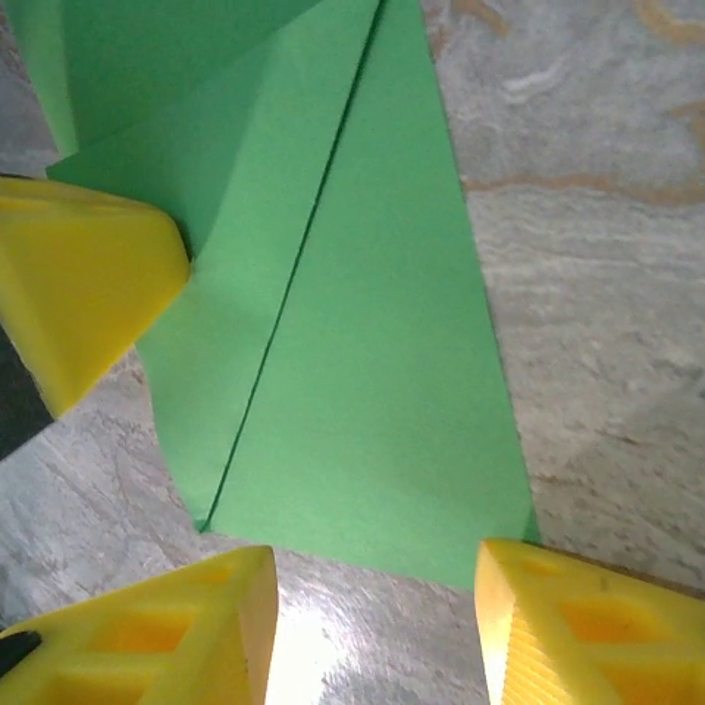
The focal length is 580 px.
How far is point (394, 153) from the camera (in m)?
0.083
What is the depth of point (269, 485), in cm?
12.9
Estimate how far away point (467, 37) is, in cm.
7.1
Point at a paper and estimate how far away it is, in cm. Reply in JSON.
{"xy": [334, 411], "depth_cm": 10.8}
